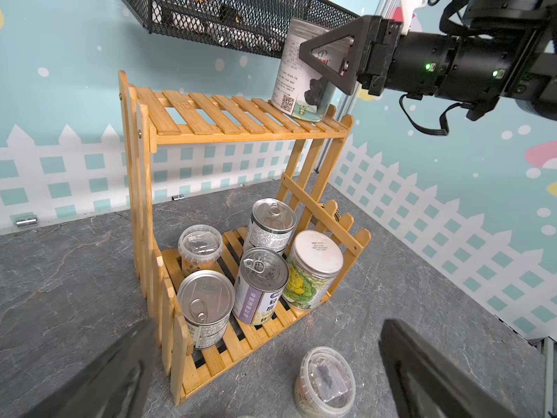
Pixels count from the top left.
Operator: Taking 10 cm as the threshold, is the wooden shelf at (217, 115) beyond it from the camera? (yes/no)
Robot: yes
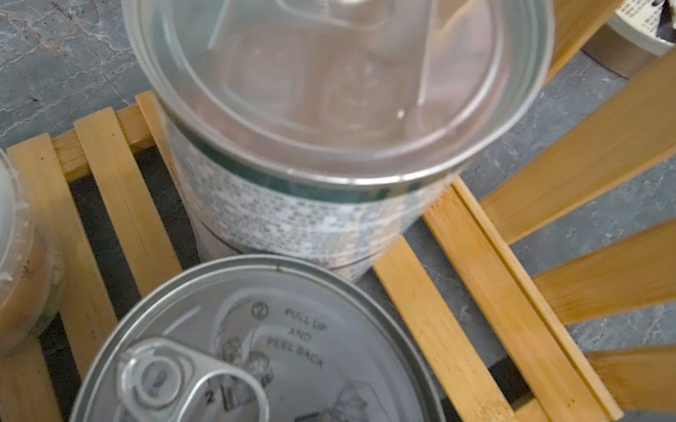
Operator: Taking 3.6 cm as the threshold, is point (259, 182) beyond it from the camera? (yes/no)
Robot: yes
